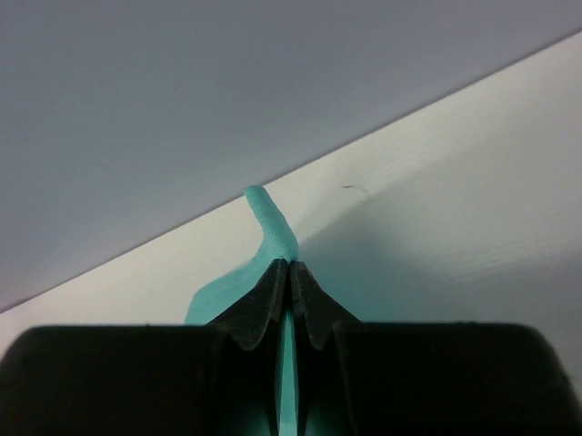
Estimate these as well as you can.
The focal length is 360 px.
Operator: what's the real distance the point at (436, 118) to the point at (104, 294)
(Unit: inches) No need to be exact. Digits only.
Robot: 14
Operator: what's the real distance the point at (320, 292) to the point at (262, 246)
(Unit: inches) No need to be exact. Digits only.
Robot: 6
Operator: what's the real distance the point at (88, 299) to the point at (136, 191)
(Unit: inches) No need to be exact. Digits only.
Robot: 9
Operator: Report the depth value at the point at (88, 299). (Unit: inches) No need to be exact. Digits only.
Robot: 16
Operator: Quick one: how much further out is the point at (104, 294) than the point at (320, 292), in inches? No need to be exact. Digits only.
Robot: 11
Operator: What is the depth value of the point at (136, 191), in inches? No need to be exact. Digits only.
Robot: 10
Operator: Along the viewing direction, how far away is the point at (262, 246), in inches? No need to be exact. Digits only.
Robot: 10
